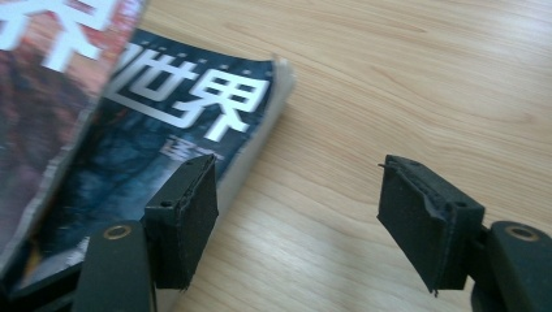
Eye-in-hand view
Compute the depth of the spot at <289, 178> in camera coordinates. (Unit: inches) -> About 5.8 inches.
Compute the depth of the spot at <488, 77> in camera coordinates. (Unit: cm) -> About 18.4 centimetres.
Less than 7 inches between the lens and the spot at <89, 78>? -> Yes.
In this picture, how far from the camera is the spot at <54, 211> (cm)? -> About 11.1 centimetres.
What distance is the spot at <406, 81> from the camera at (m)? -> About 0.183 metres.
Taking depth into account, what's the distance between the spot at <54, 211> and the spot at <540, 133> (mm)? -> About 246 millimetres.
